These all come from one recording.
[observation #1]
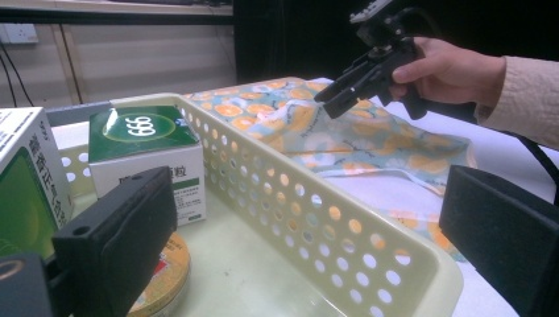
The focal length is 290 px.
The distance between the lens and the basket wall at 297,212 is 20.3 centimeters.
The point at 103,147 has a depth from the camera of 20.3 centimeters.
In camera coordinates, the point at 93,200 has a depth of 26.4 centimeters.
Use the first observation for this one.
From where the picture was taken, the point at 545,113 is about 32.0 centimeters away.
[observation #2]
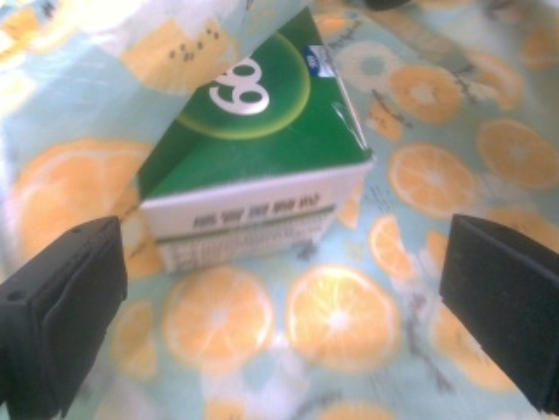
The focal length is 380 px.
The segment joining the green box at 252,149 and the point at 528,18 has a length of 27.1 centimeters.
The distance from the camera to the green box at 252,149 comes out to 12.0 centimeters.
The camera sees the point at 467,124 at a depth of 24.0 centimeters.
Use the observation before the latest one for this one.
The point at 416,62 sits 33.3 centimeters from the camera.
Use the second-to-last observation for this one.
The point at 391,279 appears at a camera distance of 16.2 centimeters.
